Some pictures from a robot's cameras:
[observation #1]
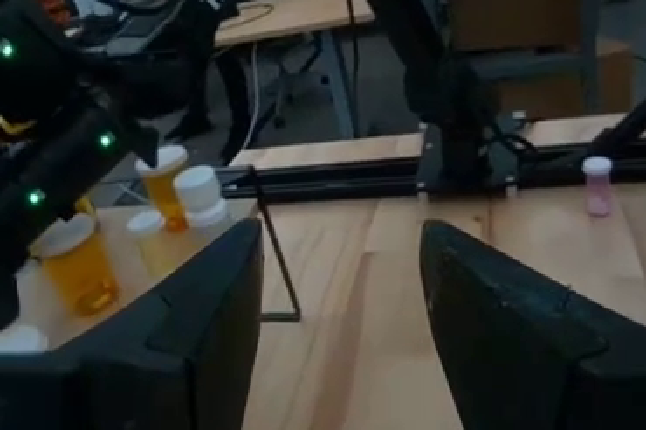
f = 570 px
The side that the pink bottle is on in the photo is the right.
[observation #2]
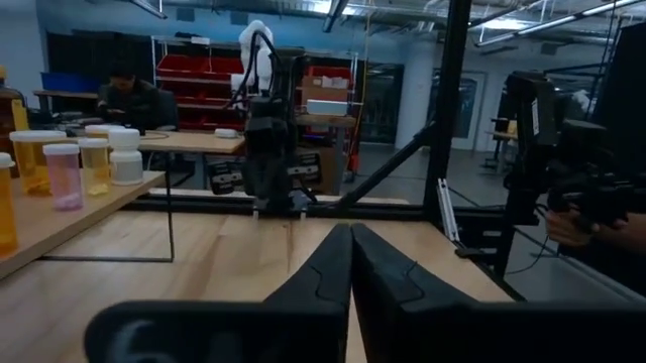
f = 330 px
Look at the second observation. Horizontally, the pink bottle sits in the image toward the left.
